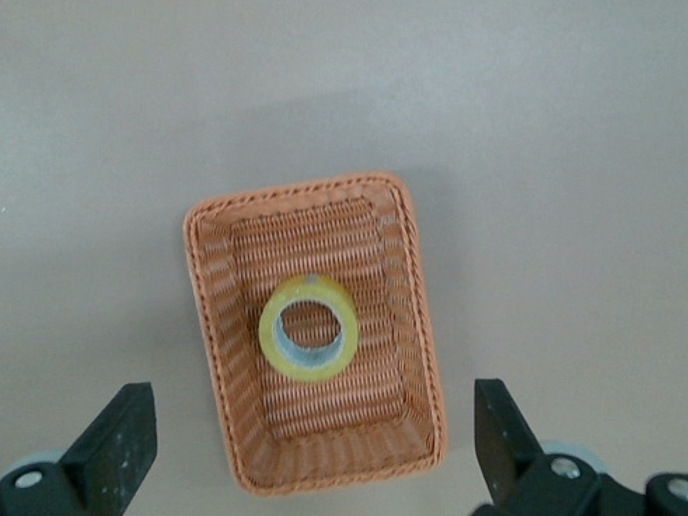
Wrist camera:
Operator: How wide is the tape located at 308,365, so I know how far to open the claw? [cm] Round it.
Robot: 11
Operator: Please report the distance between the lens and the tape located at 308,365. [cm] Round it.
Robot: 61
